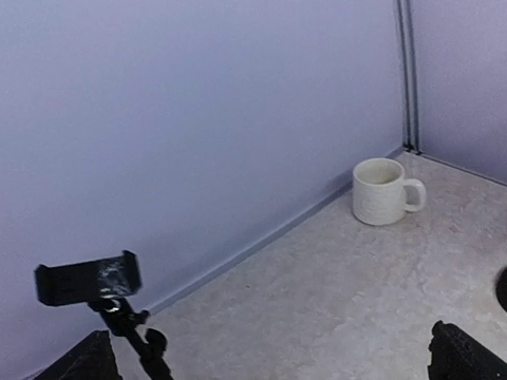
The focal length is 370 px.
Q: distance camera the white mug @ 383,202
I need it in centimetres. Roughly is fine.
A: Around 61 centimetres
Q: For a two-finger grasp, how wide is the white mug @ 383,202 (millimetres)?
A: Around 125 millimetres
